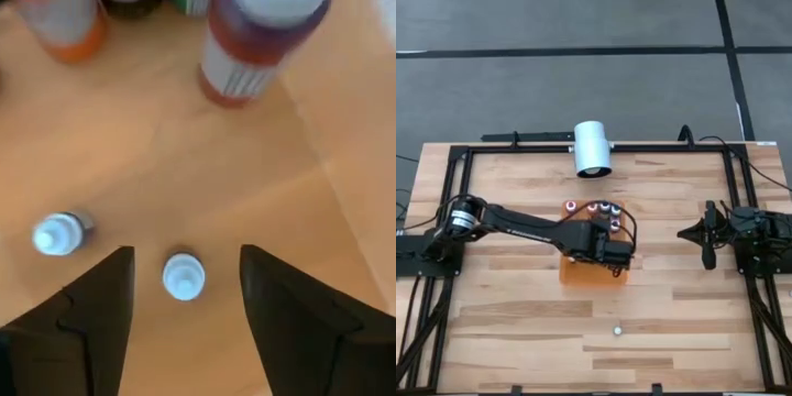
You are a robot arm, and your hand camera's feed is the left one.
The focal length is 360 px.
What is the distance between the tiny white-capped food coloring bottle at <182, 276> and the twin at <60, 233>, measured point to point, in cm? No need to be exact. around 5 centimeters
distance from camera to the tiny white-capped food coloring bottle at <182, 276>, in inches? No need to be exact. around 6 inches
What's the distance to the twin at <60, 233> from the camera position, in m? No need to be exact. around 0.14 meters
